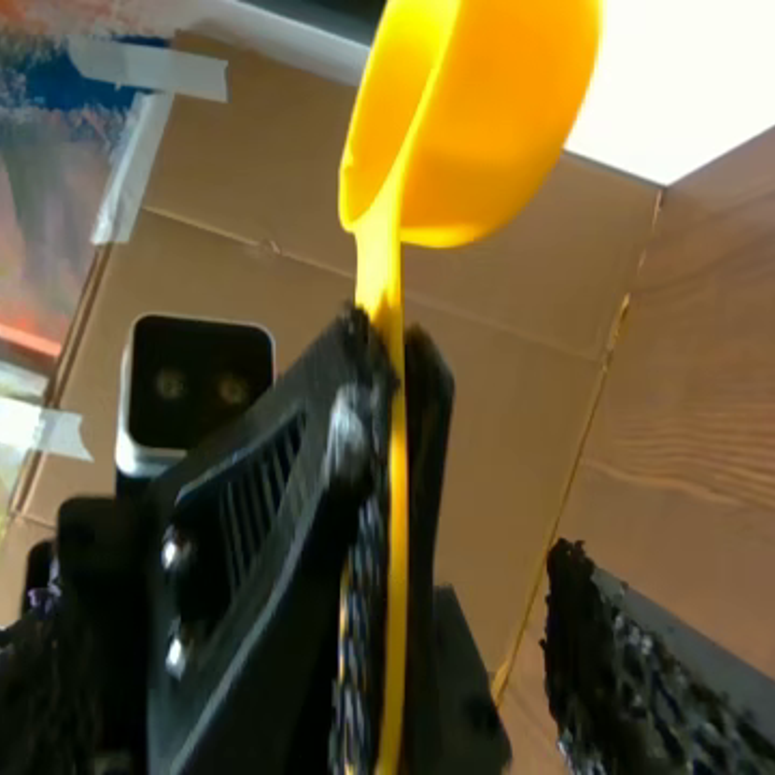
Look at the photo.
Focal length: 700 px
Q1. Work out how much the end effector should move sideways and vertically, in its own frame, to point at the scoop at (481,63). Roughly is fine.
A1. Right by 3 centimeters, then up by 7 centimeters.

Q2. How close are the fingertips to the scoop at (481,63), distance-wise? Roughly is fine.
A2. 8 centimeters.

